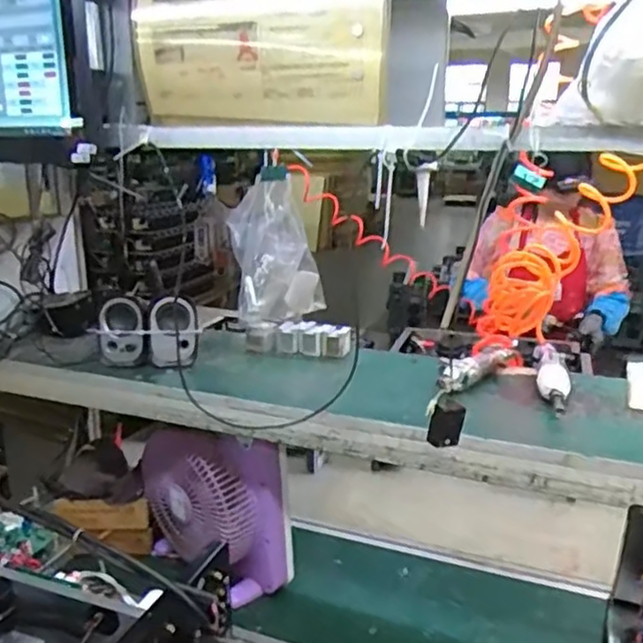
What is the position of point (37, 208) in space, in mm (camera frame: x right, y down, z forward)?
(-543, -215, 1282)

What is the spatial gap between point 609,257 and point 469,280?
0.454 meters

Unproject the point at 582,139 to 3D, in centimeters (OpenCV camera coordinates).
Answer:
(25.9, -18.1, 66.5)

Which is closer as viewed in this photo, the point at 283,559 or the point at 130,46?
the point at 130,46

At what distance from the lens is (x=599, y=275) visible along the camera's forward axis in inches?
84.16

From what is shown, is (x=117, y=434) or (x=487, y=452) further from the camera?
(x=117, y=434)

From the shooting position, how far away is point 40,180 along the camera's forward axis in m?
1.256

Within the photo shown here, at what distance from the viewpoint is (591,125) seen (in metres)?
0.652

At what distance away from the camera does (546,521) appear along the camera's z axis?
1.397 metres

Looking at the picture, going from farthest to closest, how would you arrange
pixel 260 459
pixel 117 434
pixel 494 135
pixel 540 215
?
pixel 540 215
pixel 117 434
pixel 260 459
pixel 494 135

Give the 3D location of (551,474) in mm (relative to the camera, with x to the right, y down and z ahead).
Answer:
(281, 187, 819)

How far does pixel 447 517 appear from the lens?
4.797 feet

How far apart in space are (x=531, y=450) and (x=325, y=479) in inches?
32.82

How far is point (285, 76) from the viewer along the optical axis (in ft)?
2.490

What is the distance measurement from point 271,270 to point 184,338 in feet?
0.752

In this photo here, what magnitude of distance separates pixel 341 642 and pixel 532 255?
72.6 centimetres

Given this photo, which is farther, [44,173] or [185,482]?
[44,173]

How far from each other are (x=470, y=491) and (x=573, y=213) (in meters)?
1.140

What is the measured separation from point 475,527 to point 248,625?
54.9cm

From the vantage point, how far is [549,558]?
1300mm

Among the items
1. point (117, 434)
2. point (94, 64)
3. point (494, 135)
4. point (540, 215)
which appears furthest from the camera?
point (540, 215)

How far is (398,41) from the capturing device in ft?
3.351

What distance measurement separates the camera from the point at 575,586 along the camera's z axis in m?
1.177
